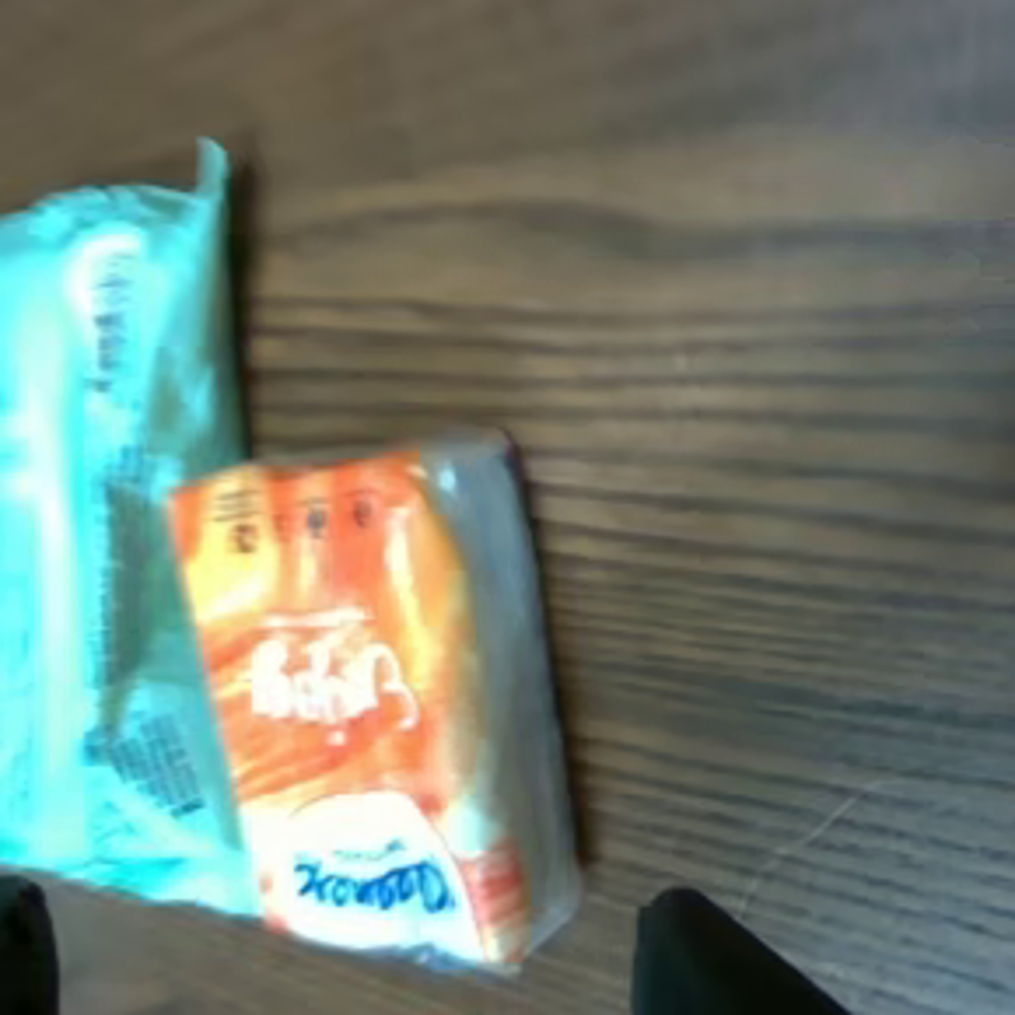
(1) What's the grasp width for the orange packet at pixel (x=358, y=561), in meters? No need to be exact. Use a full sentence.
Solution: The span of the orange packet at pixel (x=358, y=561) from edge to edge is 0.05 meters.
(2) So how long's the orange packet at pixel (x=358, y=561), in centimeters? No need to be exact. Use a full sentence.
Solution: The longest visible dimension of the orange packet at pixel (x=358, y=561) is 7 centimeters.
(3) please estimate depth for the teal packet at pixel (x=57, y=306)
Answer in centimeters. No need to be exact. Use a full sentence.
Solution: The estimated depth of the teal packet at pixel (x=57, y=306) from the camera is 19 centimeters.
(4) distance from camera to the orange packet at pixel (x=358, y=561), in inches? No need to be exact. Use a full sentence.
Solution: In camera coordinates, the orange packet at pixel (x=358, y=561) has a depth of 6 inches.
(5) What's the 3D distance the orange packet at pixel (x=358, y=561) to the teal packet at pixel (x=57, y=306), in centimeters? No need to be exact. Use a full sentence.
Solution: The 3D distance between the orange packet at pixel (x=358, y=561) and the teal packet at pixel (x=57, y=306) comes to 7 centimeters.
